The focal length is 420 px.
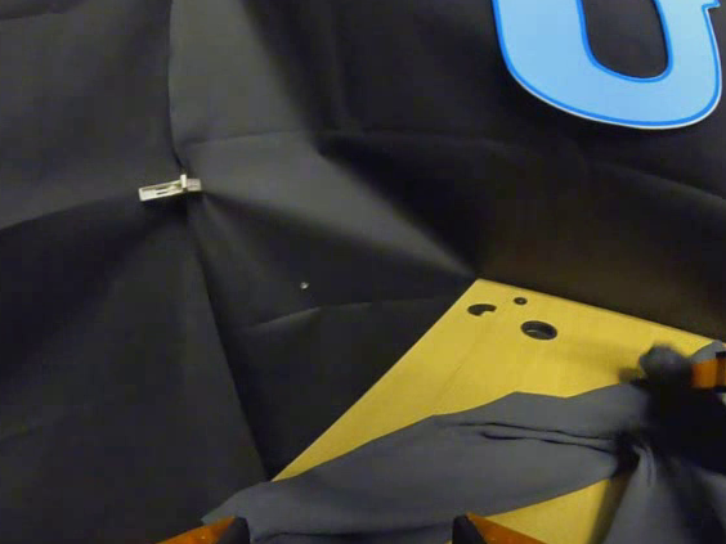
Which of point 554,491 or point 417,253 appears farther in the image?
point 417,253

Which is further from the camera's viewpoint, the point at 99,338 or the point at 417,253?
the point at 417,253

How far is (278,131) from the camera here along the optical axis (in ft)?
2.038

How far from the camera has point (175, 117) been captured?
21.36 inches

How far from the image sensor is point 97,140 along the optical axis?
18.31 inches

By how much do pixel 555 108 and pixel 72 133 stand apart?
0.628 m

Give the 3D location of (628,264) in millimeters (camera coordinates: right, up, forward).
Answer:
(390, 31, 521)

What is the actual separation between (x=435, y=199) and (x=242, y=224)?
12.01 inches

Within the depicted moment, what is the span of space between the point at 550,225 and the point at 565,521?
17.78 inches

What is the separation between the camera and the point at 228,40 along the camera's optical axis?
1.776ft

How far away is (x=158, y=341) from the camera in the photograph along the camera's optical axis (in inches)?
22.26

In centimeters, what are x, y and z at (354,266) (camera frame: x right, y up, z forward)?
(-1.4, 1.1, 69.9)

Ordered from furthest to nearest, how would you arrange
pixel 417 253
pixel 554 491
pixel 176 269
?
pixel 417 253 > pixel 176 269 > pixel 554 491

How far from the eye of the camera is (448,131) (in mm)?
553

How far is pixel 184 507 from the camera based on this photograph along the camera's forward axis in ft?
1.887

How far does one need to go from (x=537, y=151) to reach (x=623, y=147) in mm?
120

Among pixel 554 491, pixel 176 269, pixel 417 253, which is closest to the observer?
pixel 554 491

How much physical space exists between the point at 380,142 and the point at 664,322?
1.820ft

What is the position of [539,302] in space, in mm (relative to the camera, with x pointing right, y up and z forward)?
(298, -49, 649)

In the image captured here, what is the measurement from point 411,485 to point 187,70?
681 mm

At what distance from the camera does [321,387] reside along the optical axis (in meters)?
0.749

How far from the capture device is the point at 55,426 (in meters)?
0.430

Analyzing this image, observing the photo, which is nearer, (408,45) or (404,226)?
(408,45)
